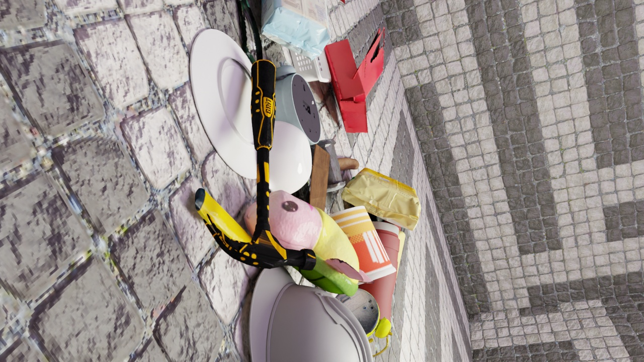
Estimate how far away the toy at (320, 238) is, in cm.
63.1
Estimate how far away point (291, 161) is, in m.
0.658
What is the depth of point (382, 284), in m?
0.843
